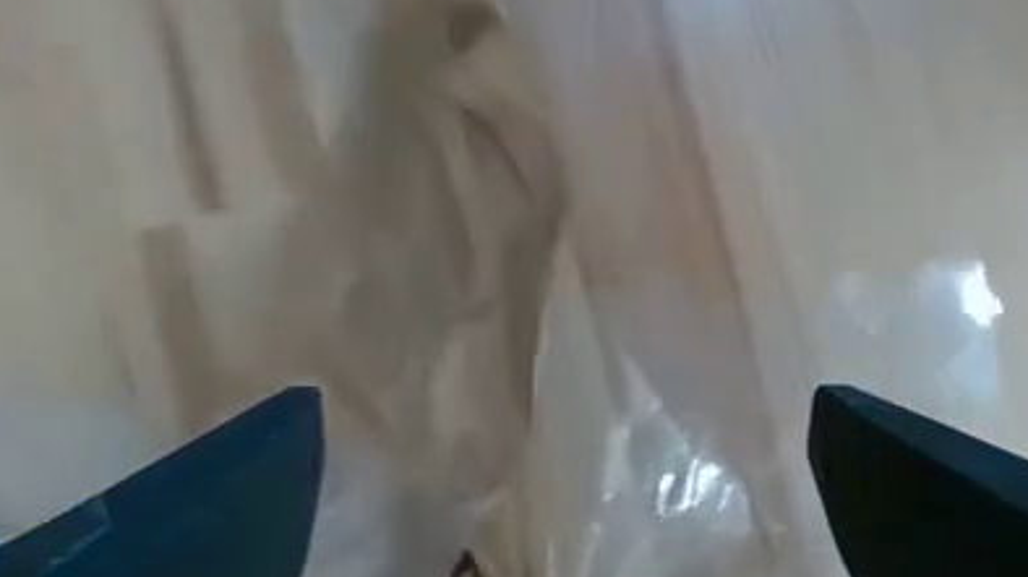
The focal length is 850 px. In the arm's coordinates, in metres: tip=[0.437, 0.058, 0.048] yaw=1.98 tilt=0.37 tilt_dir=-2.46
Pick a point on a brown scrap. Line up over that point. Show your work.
Brown scrap: at (442, 259)
Where the gripper would land: (578, 377)
Error right in the picture: about -0.027 m
Error up in the picture: about 0.023 m
Picture right, in the arm's axes = (cos(yaw), sin(yaw)) = (cos(1.98), sin(1.98)) = (-0.398, 0.917)
Picture up, in the arm's axes = (-sin(yaw), cos(yaw)) = (-0.917, -0.398)
Move = error right * picture right + error up * picture up = -0.027 * (-0.398, 0.917) + 0.023 * (-0.917, -0.398) = (-0.010, -0.034) m
New position = tip + move = (0.437, 0.058) + (-0.010, -0.034) = (0.427, 0.024) m
Length of the move = sqrt((-0.010)^2 + (-0.034)^2) = 0.035 m
Lined up already (within 0.02 m)? 0.035 >= 0.02, so no
